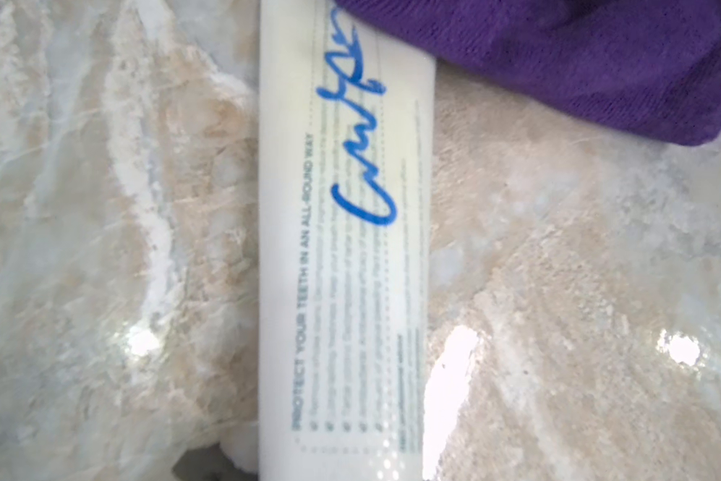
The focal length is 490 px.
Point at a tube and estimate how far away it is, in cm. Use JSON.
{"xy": [346, 82], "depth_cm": 11.8}
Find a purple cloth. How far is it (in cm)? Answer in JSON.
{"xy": [582, 3], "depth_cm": 13.4}
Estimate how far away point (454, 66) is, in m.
0.136
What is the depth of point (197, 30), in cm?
11.9
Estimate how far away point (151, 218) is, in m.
0.107
